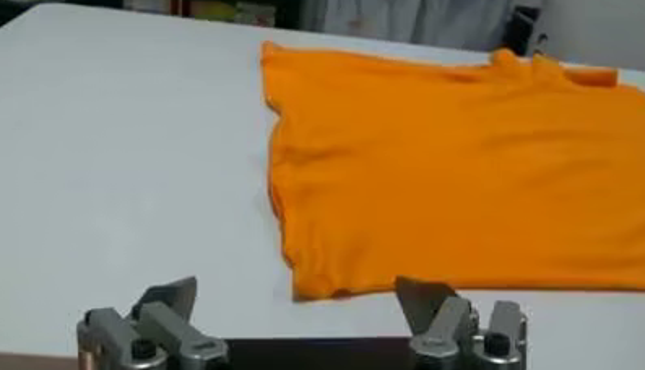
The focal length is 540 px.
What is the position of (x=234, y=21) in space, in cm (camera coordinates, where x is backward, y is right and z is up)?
(-187.6, -31.5, 58.2)

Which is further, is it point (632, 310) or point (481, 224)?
point (481, 224)

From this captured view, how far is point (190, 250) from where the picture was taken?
12.34 inches

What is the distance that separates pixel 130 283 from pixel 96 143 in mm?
166

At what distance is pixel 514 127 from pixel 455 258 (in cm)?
26.2

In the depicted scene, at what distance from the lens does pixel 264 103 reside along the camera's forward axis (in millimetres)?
523

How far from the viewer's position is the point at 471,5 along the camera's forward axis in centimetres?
206.4

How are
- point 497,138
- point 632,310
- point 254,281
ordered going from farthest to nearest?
point 497,138 → point 632,310 → point 254,281

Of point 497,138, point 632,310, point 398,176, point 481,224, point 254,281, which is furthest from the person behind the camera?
point 497,138

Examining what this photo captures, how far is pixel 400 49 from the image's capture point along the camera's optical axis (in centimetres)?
76.6

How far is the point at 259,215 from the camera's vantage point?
1.171 feet

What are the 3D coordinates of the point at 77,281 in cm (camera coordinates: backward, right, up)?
(-27.6, -13.1, -5.2)

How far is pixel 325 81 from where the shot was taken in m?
0.590

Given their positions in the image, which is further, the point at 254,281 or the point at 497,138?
the point at 497,138

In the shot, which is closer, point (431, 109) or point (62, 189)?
point (62, 189)

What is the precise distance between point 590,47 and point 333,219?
7.131 ft

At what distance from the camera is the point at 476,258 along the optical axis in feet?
1.155

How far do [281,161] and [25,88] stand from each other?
0.256 metres

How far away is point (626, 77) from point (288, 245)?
0.692 m

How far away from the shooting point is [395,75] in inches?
25.39

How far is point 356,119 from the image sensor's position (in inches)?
20.29

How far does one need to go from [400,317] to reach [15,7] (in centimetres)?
184.3

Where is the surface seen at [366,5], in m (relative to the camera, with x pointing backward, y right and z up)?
(-1.689, 0.136, 0.565)
